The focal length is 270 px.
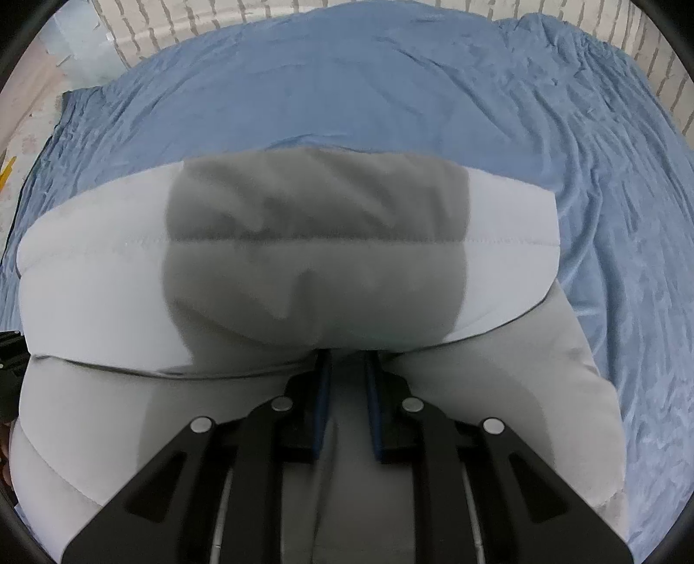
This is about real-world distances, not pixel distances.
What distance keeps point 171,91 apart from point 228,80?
0.153 m

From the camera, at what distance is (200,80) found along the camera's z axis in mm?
305

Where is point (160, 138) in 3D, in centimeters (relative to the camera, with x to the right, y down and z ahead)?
(-26.3, -20.9, 26.1)

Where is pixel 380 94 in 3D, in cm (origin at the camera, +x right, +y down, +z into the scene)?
(3.6, -21.7, 24.1)

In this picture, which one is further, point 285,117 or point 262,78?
point 262,78

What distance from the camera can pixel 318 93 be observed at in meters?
0.250

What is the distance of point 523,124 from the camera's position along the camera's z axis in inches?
8.37

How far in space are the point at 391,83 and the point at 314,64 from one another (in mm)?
124

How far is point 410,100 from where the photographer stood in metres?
0.234

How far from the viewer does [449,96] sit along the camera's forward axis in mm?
234

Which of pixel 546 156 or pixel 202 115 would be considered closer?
pixel 546 156

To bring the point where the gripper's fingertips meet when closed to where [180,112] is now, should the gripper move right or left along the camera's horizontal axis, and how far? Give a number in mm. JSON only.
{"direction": "left", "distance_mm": 252}

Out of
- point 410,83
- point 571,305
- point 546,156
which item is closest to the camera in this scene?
point 571,305

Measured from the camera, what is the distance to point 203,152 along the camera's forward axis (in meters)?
0.236

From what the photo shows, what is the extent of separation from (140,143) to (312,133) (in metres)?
0.289

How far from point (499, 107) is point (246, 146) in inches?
11.52

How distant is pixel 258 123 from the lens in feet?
0.792

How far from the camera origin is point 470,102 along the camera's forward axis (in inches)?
9.03

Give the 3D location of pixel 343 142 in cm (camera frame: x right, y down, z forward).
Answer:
(-0.4, -13.2, 21.8)

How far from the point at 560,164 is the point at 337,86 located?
0.873 feet

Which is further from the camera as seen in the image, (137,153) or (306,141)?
(137,153)

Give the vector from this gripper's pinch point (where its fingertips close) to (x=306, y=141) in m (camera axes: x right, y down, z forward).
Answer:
(-0.041, -0.175, 0.095)

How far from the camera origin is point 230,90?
10.87 inches

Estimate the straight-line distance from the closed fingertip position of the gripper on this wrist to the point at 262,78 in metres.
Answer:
0.383

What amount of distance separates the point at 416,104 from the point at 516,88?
0.185 metres

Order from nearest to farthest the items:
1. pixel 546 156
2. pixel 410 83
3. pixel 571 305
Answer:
pixel 571 305 < pixel 546 156 < pixel 410 83
